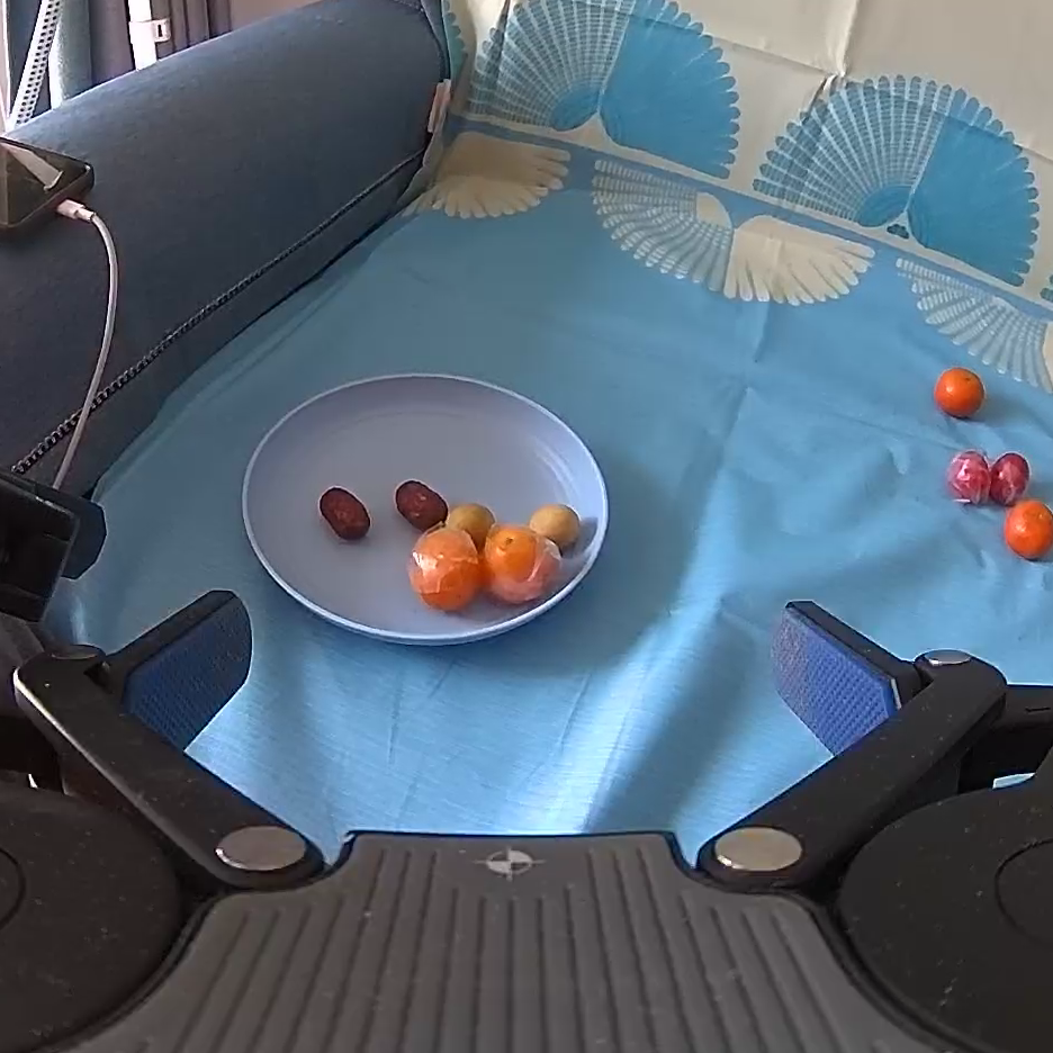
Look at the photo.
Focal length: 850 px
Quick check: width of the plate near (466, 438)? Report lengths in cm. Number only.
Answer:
19.7
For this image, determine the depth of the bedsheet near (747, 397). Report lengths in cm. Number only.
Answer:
57.5
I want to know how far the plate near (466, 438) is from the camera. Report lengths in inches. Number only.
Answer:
20.1
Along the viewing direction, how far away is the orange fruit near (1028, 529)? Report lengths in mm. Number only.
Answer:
457
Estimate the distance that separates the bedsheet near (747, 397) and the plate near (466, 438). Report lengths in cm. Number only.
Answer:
20.4
